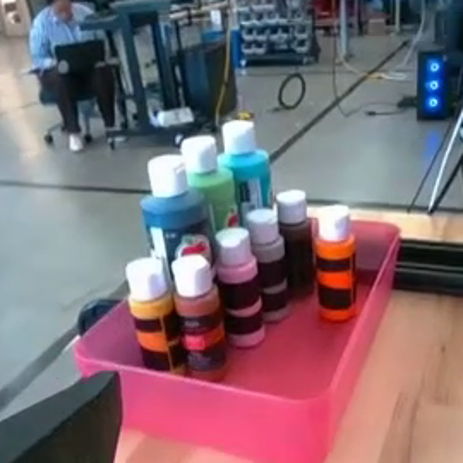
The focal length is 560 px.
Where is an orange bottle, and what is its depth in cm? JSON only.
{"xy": [333, 246], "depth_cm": 46.3}
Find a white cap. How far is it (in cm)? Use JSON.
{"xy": [167, 165], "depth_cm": 40.4}
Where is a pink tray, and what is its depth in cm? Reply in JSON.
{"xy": [261, 415], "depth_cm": 33.5}
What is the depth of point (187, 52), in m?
4.089
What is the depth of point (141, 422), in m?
0.393
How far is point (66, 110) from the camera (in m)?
4.022
